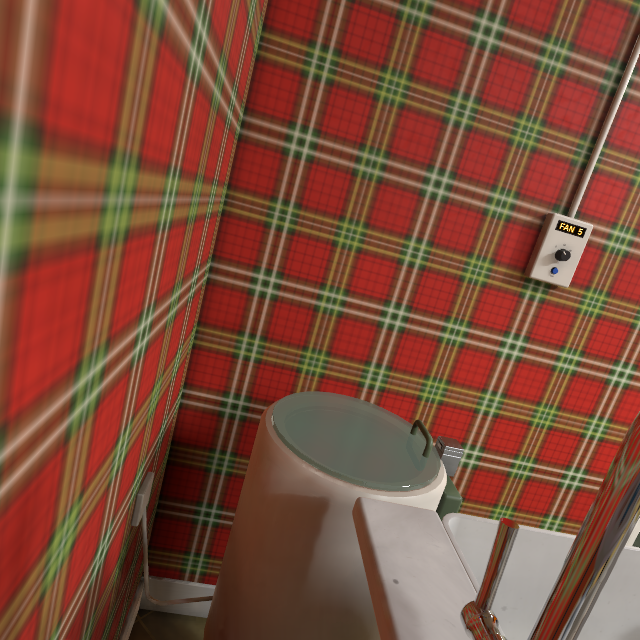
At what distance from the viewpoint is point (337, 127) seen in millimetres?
994

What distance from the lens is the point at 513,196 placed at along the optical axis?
1.066 meters

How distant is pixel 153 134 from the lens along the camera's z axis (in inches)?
15.60

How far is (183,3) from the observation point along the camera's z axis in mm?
389

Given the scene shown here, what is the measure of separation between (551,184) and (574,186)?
0.058 m

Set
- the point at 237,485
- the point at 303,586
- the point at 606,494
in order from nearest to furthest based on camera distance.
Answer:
the point at 606,494 < the point at 303,586 < the point at 237,485

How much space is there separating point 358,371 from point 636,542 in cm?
223.0

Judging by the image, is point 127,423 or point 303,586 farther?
point 303,586

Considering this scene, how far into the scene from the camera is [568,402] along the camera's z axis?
1225mm

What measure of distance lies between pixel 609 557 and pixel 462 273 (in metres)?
0.897

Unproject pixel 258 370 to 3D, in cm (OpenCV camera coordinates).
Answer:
(-15.4, 12.6, 112.5)

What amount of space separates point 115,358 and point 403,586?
0.366 meters

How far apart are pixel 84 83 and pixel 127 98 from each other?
0.071 metres

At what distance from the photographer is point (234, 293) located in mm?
1070

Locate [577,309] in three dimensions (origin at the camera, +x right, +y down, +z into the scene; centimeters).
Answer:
(66.2, -2.7, 115.6)

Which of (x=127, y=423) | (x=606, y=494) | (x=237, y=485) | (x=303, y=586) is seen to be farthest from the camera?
(x=237, y=485)

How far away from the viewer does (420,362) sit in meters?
1.157

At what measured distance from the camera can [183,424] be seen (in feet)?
3.760

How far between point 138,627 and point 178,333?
3.033ft

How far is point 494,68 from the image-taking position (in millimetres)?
990

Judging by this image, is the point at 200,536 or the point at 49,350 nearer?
the point at 49,350

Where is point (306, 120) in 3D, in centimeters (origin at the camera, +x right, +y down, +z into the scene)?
(-3.0, -43.7, 98.5)

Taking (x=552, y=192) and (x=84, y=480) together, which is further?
(x=552, y=192)
